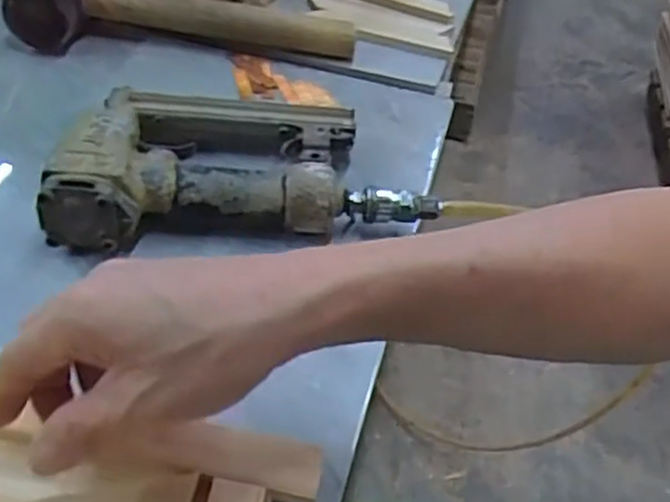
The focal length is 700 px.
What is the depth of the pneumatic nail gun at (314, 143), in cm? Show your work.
Opposite edges: (45, 235), (437, 202)
Physical size ≈ 25.8 cm
Size in the image = √((437 − 45)² + (235 − 202)²) = 393 px
Depth = focal length × physical size / size in the image = 700 × 25.8 / 393 = 46.0 cm
